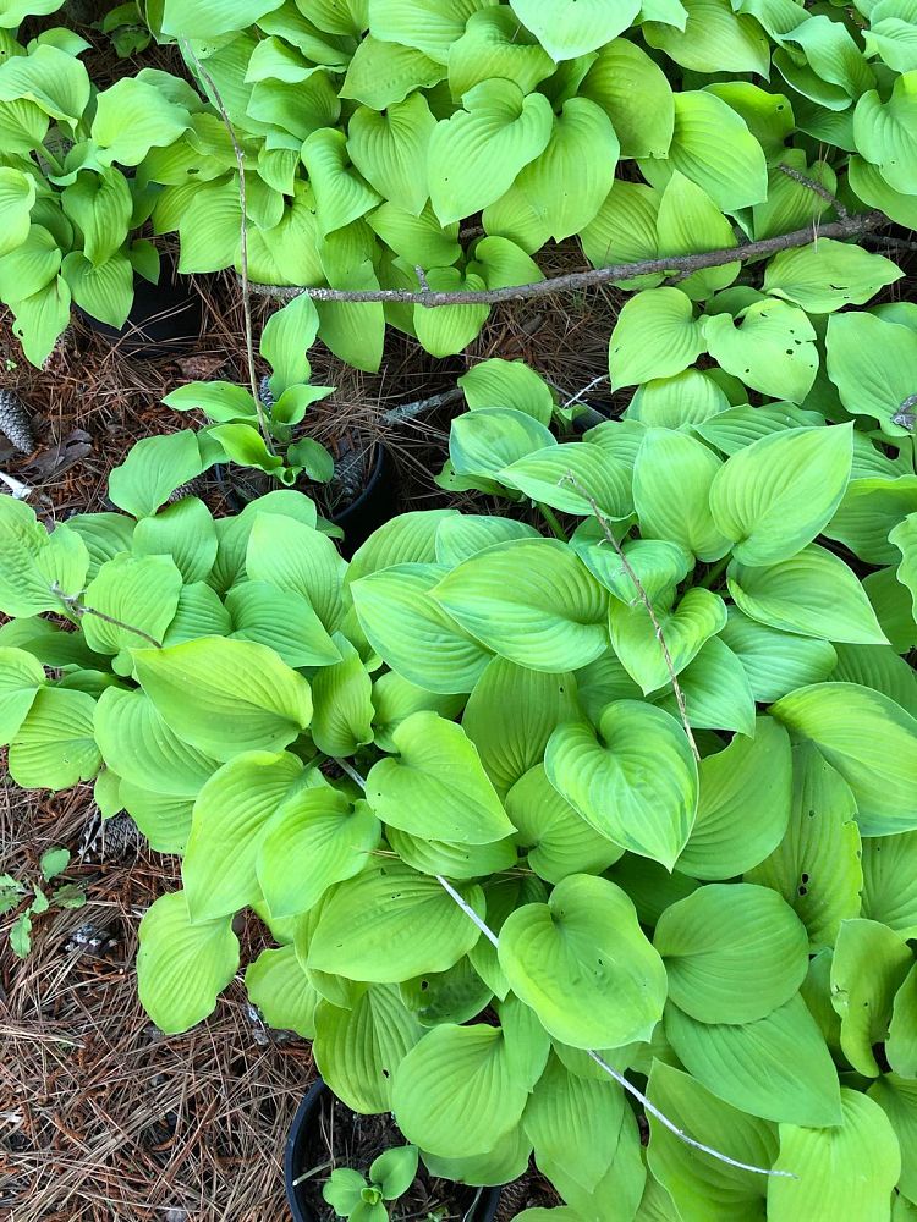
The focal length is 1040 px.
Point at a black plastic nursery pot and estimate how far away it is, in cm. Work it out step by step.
Position in the image: (346, 515)
Endpoints: (224, 488), (395, 505)
Apparent size = sqrt((395 - 224)^2 + (505 - 488)^2) = 172 px
Actual size: about 19.3 cm
Depth = focal length * actual size / apparent size = 1040 * 19.3 / 172 = 116.7 cm
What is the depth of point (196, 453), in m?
1.02
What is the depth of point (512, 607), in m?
0.79
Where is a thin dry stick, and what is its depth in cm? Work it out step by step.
Position in the image: (592, 275)
Endpoints: (259, 295), (885, 221)
Apparent size = sqrt((885 - 259)^2 + (295 - 221)^2) = 630 px
Actual size: about 62.9 cm
Depth = focal length * actual size / apparent size = 1040 * 62.9 / 630 = 103.8 cm
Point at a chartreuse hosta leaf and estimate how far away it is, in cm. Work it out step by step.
Position in the image: (817, 851)
Endpoints: (810, 743), (819, 948)
Apparent size = sqrt((819 - 810)^2 + (948 - 743)^2) = 205 px
Actual size: about 15.7 cm
Depth = focal length * actual size / apparent size = 1040 * 15.7 / 205 = 79.6 cm
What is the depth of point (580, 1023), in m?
0.71
